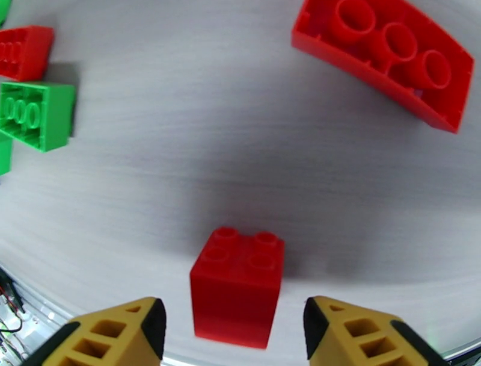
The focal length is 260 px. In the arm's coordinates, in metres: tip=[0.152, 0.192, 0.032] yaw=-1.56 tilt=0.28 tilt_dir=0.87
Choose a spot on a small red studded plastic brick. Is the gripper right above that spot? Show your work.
Small red studded plastic brick: at (236, 273)
Going straight down, the gripper lands at: (244, 311)
Gap right in the picture ≈ -0.001 m
Gap up in the picture ≈ 0.024 m
Picture right, in the arm's axes = (cos(yaw), sin(yaw)) = (cos(-1.56), sin(-1.56)) = (0.011, -1.000)
Picture up, in the arm's axes = (-sin(yaw), cos(yaw)) = (1.000, 0.011)
Move = gap right × picture right + gap up × picture up = -0.001 × (0.011, -1.000) + 0.024 × (1.000, 0.011) = (0.024, 0.001) m
Target = tip + move = (0.152, 0.192) + (0.024, 0.001) = (0.176, 0.193) m
Distance to move = √(0.024² + 0.001²) = 0.024 m
Lined up (within 0.02 m)? 0.024 ≥ 0.02, so no
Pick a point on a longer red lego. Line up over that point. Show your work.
Longer red lego: at (381, 41)
Going straight down, the gripper lands at: (244, 311)
Gap right in the picture ≈ 0.040 m
Gap up in the picture ≈ 0.097 m
Picture right, in the arm's axes = (cos(yaw), sin(yaw)) = (cos(-1.56), sin(-1.56)) = (0.011, -1.000)
Picture up, in the arm's axes = (-sin(yaw), cos(yaw)) = (1.000, 0.011)
Move = gap right × picture right + gap up × picture up = 0.040 × (0.011, -1.000) + 0.097 × (1.000, 0.011) = (0.097, -0.039) m
Target = tip + move = (0.152, 0.192) + (0.097, -0.039) = (0.249, 0.153) m
Distance to move = √(0.097² + (-0.039)²) = 0.105 m
Lined up already (within 0.02 m)? 0.105 ≥ 0.02, so no
